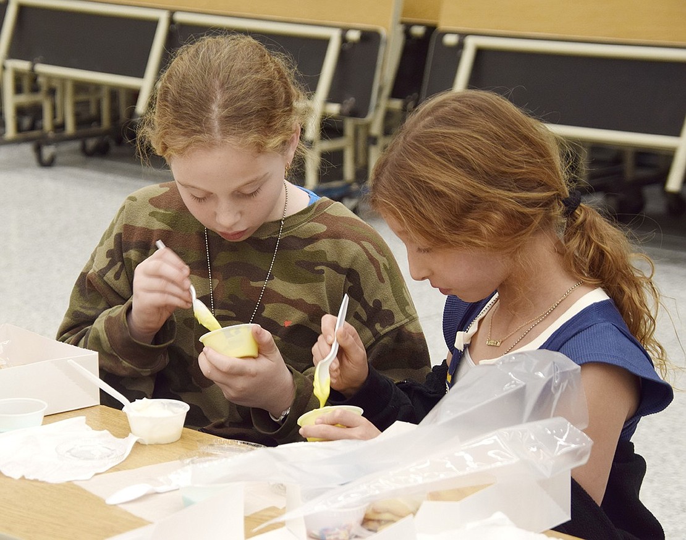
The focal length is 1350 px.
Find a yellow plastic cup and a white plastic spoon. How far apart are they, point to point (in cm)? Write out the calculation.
Yellow plastic cup: pixel (324, 411), depth: about 155.0 cm
White plastic spoon: pixel (326, 361), depth: about 163.8 cm
Gap across the image: about 5.1 cm
Depth gap = 163.8 - 155.0 = 8.8 cm
Total distance = sqrt(gap across the image^2 + depth gap^2) = sqrt(5.1^2 + 8.8^2) = 10.2 cm
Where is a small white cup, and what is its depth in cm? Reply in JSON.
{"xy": [157, 420], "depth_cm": 157.6}
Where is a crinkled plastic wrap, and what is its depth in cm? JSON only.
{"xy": [445, 443], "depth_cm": 136.7}
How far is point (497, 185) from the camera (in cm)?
165.1
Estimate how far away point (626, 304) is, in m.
1.71
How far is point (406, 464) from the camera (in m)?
1.35
